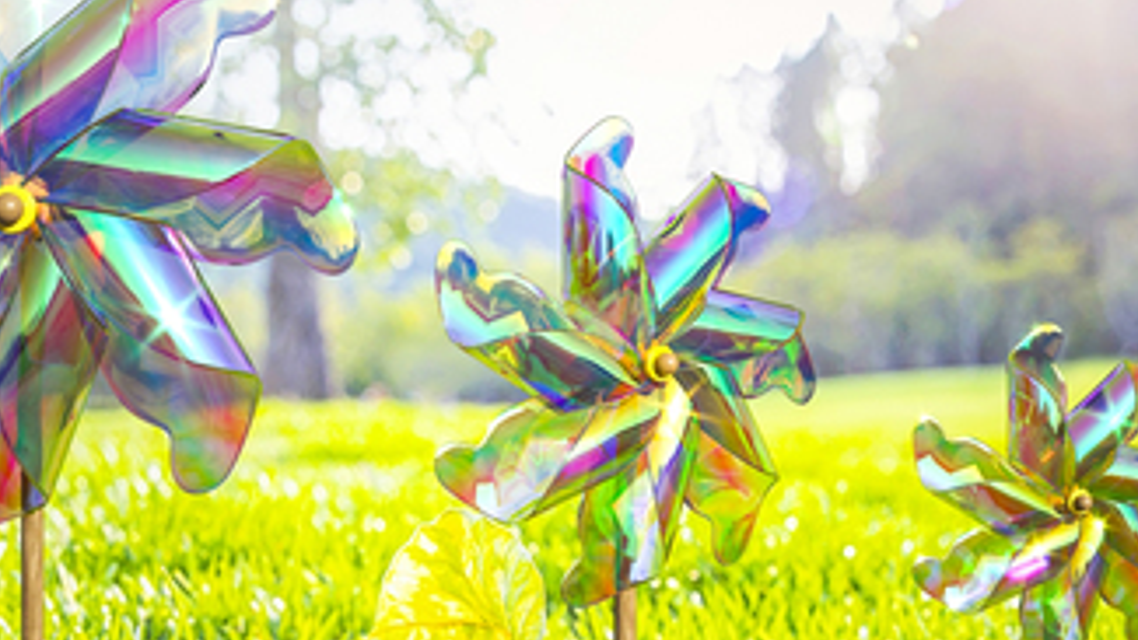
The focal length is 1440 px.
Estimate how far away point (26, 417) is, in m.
0.765
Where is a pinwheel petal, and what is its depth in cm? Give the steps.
Position in the image: (208, 187)
Edges: (57, 152), (351, 222)
Span in the image = sqrt((351 - 57)**2 + (222 - 152)**2) = 302 px
True span ~ 16.0 cm
Distance = focal length * true span / span in the image = 1440 * 16.0 / 302 = 76.3 cm
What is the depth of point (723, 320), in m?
0.813
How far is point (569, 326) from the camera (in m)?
0.792
